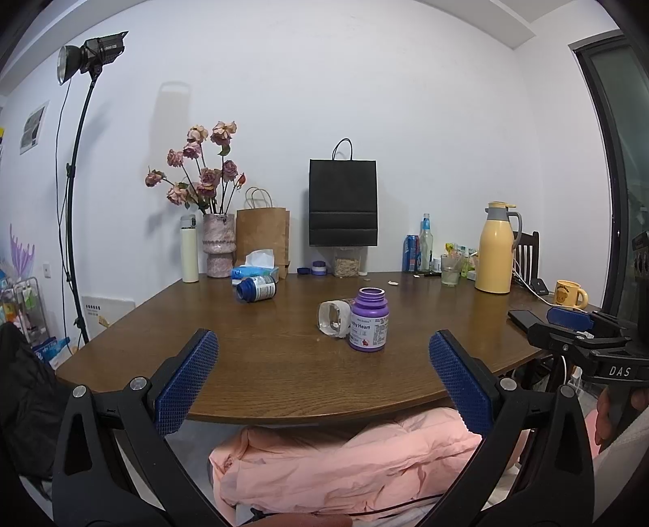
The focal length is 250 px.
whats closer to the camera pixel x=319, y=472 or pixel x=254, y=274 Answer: Pixel x=319, y=472
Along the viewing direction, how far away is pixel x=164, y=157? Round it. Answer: Roughly 86 centimetres
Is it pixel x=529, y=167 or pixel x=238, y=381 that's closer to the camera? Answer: Pixel x=238, y=381
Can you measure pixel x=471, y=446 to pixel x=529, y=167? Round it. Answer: Roughly 173 centimetres
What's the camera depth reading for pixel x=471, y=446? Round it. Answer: Roughly 21 centimetres
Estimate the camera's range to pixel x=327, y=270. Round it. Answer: Roughly 103 centimetres
